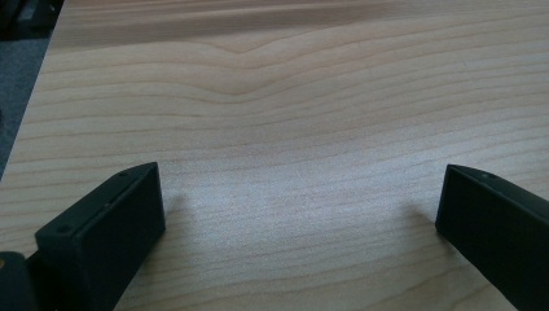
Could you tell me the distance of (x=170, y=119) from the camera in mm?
116

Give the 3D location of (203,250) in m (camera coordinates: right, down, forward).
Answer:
(-0.023, 0.031, 0.093)

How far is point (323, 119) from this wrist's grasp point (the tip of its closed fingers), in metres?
0.025

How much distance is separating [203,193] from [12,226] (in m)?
0.066

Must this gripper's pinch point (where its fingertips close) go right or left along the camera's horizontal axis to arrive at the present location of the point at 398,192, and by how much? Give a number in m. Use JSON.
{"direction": "right", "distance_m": 0.035}

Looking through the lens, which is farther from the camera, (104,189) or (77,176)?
(77,176)

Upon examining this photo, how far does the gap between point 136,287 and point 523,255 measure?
0.338 ft

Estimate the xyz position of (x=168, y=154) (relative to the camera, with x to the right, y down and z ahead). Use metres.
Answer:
(-0.041, 0.000, 0.109)

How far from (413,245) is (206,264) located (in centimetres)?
6.9

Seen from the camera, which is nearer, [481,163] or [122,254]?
[122,254]

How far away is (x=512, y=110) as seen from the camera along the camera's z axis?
0.118 metres

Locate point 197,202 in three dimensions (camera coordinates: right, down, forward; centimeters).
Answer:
(-2.8, 1.7, 10.0)

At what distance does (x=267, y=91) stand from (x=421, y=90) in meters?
0.068

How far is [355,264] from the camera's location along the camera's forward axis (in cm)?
9.1

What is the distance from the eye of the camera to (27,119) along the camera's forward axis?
116 mm

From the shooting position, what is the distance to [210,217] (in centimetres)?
9.8

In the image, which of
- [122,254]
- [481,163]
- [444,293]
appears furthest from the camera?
[481,163]

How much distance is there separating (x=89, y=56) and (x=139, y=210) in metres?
0.102

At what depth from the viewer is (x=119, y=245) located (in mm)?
64

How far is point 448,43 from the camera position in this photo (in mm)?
136

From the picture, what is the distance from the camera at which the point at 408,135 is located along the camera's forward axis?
113mm

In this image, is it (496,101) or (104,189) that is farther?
(496,101)

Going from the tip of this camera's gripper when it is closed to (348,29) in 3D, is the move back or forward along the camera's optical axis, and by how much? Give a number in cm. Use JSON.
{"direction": "forward", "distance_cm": 2.7}

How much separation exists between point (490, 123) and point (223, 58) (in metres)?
0.119

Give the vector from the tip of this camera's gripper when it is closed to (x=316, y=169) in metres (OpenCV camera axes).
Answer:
(0.006, -0.002, -0.007)

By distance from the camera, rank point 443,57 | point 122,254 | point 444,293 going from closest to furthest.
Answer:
point 122,254
point 444,293
point 443,57

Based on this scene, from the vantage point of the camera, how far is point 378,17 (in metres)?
0.145
